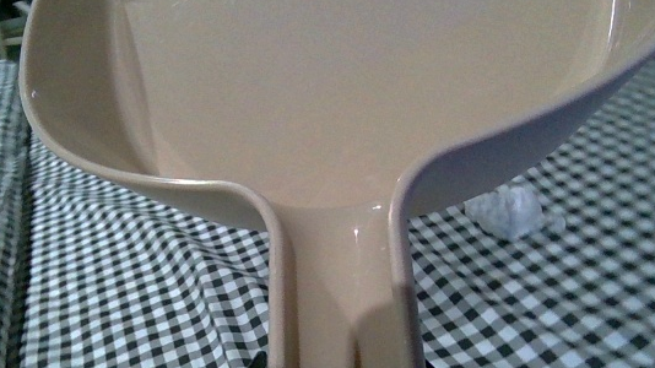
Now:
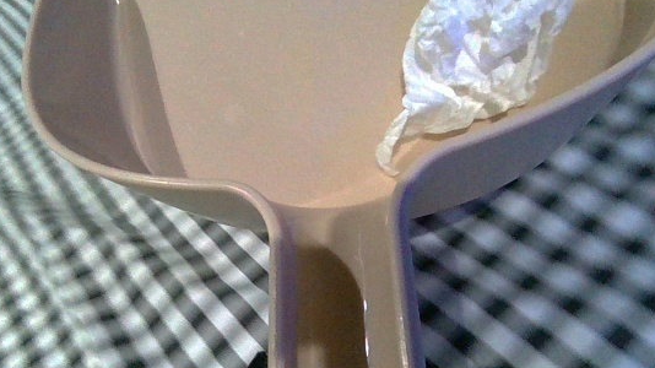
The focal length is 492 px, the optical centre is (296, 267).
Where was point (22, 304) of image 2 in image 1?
[176, 306]
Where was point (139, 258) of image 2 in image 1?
[263, 300]
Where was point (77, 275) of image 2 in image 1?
[219, 299]
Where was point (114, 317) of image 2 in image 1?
[239, 331]
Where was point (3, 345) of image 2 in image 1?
[159, 328]
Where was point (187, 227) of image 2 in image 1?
hidden
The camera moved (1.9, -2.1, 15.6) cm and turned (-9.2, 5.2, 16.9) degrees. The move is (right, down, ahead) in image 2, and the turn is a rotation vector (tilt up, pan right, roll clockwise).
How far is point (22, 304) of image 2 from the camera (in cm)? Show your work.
Match in image 1: (176, 306)
Lens distortion: small
Corrected for the turn = (176, 306) rotated by (9.2, -5.2, -16.9) degrees = (134, 269)
Disparity in x = 134 − 22 = 112 px
Pixels from centre = 134 − 296 = -162 px
Depth = (focal length × move right − pixels from centre × move ahead) ÷ disparity = (492 × 1.9 − (-162) × 15.6) ÷ 112 = (934.8 − (-2527.2)) ÷ 112 = 3462 ÷ 112 = 30.9 cm
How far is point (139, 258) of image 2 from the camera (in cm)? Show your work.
Match in image 1: (263, 300)
Lens distortion: small
Corrected for the turn = (263, 300) rotated by (9.2, -5.2, -16.9) degrees = (218, 237)
Disparity in x = 218 − 139 = 79 px
Pixels from centre = 218 − 296 = -78 px
Depth = (focal length × move right − pixels from centre × move ahead) ÷ disparity = (492 × 1.9 − (-78) × 15.6) ÷ 79 = (934.8 − (-1216.8)) ÷ 79 = 2151.6 ÷ 79 = 27.2 cm
